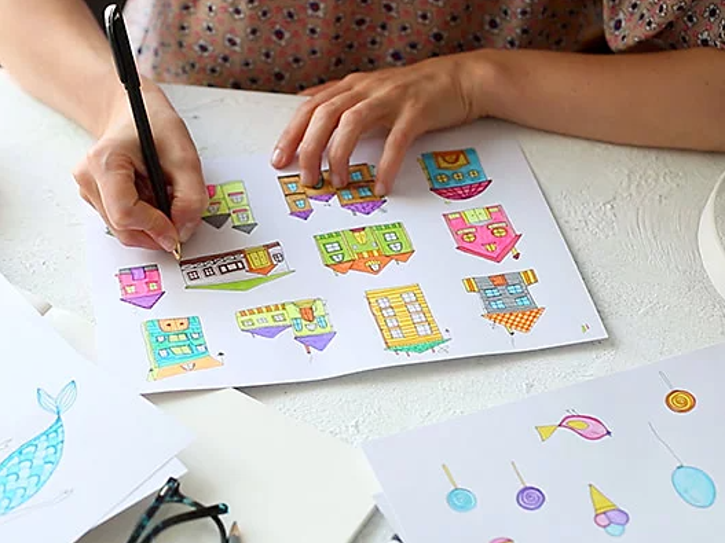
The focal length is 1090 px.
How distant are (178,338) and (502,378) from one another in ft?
0.67

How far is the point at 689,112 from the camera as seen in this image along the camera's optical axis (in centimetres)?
85

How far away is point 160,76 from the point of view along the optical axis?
1.03 metres

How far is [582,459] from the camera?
63 centimetres

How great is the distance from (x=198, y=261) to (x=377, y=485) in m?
0.21

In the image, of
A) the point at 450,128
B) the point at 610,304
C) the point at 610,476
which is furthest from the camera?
the point at 450,128

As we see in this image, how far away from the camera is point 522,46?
1.03 m

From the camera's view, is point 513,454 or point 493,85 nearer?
point 513,454

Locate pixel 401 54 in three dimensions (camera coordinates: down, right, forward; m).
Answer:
(-0.20, 0.04, 1.03)

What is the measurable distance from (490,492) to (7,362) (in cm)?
29

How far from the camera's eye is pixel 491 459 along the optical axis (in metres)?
0.63

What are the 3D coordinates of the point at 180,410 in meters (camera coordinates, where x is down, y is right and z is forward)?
(0.08, -0.11, 0.64)

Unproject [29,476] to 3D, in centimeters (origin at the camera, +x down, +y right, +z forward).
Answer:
(11, -18, 59)

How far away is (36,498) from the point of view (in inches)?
22.8

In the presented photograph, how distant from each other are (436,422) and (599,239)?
209 millimetres

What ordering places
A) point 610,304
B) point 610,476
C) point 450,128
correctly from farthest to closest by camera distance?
1. point 450,128
2. point 610,304
3. point 610,476

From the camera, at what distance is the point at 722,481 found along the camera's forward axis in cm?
62

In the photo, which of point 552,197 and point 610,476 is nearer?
point 610,476

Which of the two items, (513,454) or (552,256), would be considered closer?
(513,454)

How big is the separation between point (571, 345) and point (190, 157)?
30 centimetres

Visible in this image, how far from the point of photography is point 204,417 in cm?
64

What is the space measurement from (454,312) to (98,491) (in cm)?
26

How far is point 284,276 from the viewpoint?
727mm
